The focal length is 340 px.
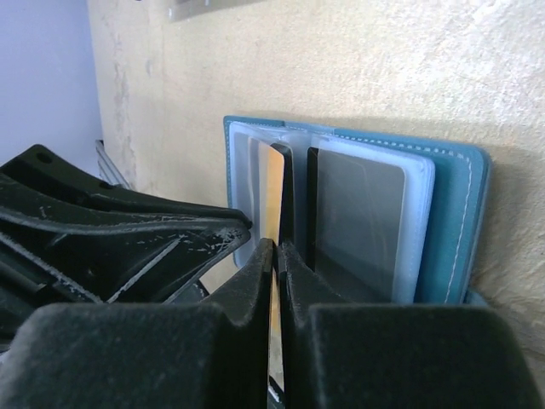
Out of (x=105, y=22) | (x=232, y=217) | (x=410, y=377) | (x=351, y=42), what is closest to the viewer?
(x=410, y=377)

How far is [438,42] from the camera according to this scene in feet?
0.330

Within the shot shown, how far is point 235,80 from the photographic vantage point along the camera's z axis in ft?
0.664

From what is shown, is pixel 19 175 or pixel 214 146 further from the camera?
pixel 214 146

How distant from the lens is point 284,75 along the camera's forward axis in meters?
0.163

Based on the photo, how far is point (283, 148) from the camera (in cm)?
13.8

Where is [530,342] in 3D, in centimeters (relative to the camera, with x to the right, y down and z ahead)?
(7.2, 3.8, 9.4)

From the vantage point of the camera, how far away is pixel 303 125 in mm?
155

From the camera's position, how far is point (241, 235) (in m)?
0.184

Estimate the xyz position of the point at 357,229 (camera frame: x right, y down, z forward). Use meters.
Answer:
(0.029, 0.008, 0.125)

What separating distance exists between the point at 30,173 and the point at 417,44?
181 mm

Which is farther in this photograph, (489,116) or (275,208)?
(275,208)

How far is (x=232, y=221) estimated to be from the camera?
180 millimetres

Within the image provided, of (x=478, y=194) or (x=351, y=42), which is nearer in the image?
(x=478, y=194)

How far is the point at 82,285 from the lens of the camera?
16.5cm

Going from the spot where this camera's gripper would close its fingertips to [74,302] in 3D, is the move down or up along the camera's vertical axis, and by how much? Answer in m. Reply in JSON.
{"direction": "down", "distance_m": 0.030}

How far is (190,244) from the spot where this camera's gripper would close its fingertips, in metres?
0.053

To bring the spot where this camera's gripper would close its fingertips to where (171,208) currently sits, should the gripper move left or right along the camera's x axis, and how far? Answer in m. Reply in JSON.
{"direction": "left", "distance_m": 0.056}

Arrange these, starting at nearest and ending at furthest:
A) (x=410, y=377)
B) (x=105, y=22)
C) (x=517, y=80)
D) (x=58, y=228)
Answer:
(x=410, y=377)
(x=517, y=80)
(x=58, y=228)
(x=105, y=22)

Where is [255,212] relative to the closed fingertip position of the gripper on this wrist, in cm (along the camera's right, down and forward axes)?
(-1.1, -1.4, 3.0)

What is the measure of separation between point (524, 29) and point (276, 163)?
8.8 centimetres

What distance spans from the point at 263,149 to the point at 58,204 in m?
0.100

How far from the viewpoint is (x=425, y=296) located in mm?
104

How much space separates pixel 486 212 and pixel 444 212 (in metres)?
0.014

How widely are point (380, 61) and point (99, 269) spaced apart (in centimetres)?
16.2

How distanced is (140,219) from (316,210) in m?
0.087

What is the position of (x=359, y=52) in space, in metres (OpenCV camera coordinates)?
(0.031, -0.059, 0.125)
